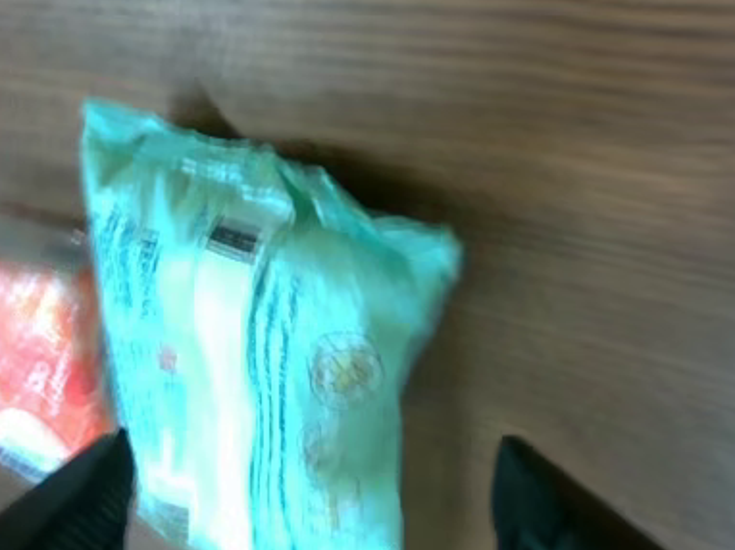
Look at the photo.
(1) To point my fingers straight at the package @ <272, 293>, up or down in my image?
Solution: up
